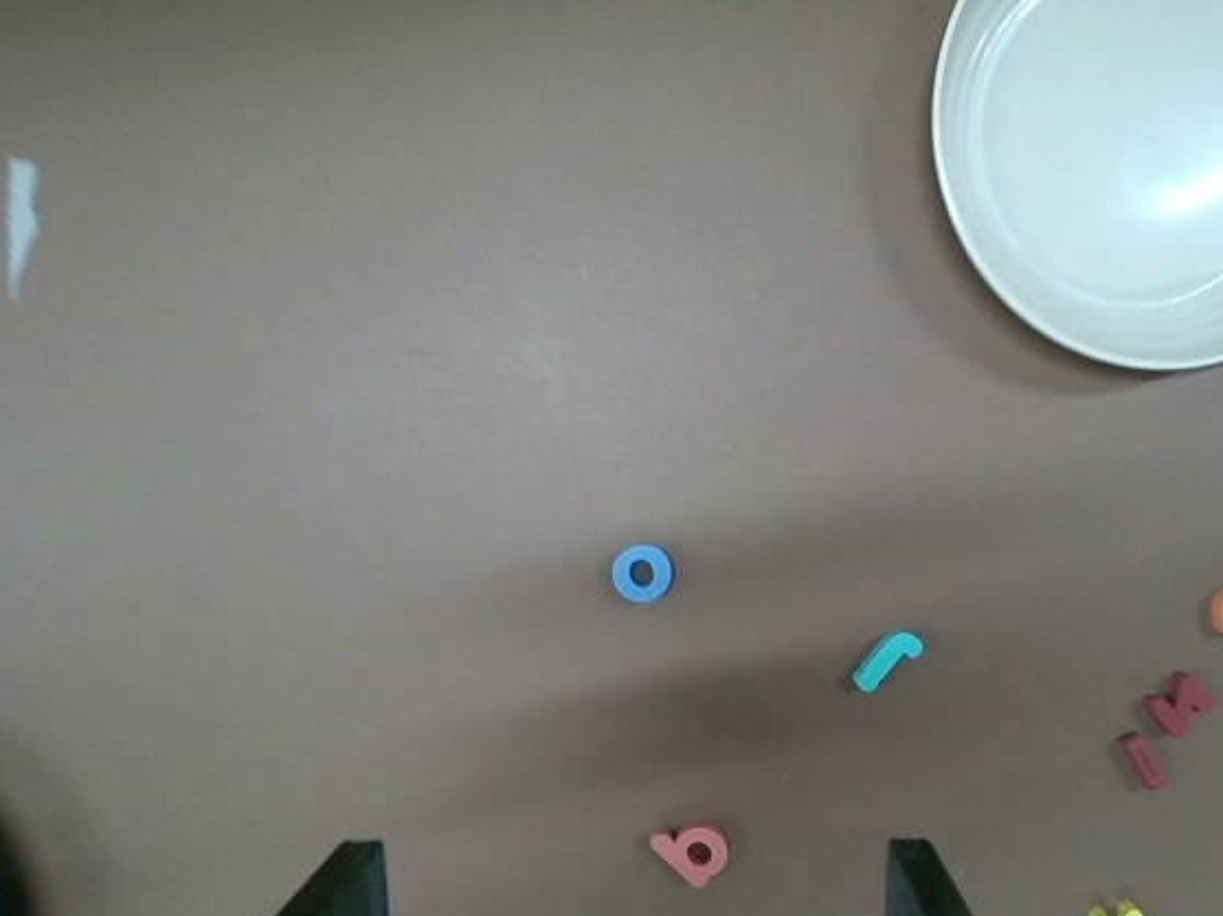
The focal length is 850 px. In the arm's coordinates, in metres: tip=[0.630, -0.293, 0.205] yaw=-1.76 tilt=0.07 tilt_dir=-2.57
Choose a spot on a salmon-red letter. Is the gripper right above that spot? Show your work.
Salmon-red letter: at (694, 853)
Spot straight below the gripper: (646, 616)
Offset right in the picture ≈ 0.019 m
Offset up in the picture ≈ -0.107 m
Picture right, in the arm's axes = (cos(yaw), sin(yaw)) = (cos(-1.76), sin(-1.76)) = (-0.188, -0.982)
Picture up, in the arm's axes = (-sin(yaw), cos(yaw)) = (0.982, -0.188)
Move = offset right × picture right + offset up × picture up = 0.019 × (-0.188, -0.982) + (-0.107) × (0.982, -0.188) = (-0.109, 0.001) m
New position = tip + move = (0.630, -0.293) + (-0.109, 0.001) = (0.521, -0.292) m
Length of the move = √((-0.109)² + 0.001²) = 0.109 m
Lined up (within 0.02 m)? 0.109 ≥ 0.02, so no
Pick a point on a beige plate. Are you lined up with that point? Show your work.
Beige plate: at (1015, 284)
Spot straight below the gripper: (646, 616)
Offset right in the picture ≈ 0.153 m
Offset up in the picture ≈ 0.137 m
Picture right, in the arm's axes = (cos(yaw), sin(yaw)) = (cos(-1.76), sin(-1.76)) = (-0.188, -0.982)
Picture up, in the arm's axes = (-sin(yaw), cos(yaw)) = (0.982, -0.188)
Move = offset right × picture right + offset up × picture up = 0.153 × (-0.188, -0.982) + 0.137 × (0.982, -0.188) = (0.106, -0.176) m
New position = tip + move = (0.630, -0.293) + (0.106, -0.176) = (0.736, -0.469) m
Length of the move = √(0.106² + (-0.176)²) = 0.205 m
Lined up (within 0.02 m)? 0.205 ≥ 0.02, so no
